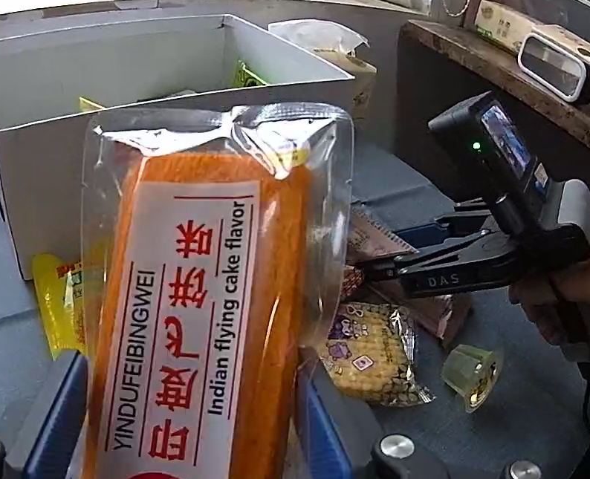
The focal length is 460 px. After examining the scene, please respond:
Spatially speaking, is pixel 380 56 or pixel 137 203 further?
pixel 380 56

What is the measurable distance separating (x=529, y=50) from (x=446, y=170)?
576mm

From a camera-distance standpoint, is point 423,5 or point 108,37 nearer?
point 108,37

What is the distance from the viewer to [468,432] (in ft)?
0.90

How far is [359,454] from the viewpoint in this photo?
80 mm

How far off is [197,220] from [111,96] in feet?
1.28

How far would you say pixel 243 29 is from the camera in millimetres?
462

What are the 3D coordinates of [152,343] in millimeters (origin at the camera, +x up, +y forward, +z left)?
(-26, 107, 34)

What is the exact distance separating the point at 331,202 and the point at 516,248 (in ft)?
0.56

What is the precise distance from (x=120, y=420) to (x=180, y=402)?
1.6cm

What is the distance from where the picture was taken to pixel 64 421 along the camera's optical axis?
82mm

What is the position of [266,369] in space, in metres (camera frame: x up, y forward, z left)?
(-0.031, 0.106, 0.006)

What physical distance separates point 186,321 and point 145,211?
33mm

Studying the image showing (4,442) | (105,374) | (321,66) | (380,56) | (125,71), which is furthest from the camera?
(380,56)

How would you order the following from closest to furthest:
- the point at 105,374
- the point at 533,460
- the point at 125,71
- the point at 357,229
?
1. the point at 105,374
2. the point at 533,460
3. the point at 357,229
4. the point at 125,71

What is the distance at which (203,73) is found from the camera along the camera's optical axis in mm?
496

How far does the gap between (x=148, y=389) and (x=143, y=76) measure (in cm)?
42.7

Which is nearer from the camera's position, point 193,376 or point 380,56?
point 193,376

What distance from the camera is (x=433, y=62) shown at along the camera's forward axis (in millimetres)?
881

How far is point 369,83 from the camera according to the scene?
1.875ft

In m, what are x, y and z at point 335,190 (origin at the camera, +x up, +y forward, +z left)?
(0.014, 0.135, -0.012)

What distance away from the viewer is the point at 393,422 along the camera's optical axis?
268 millimetres

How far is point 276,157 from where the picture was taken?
0.13 metres
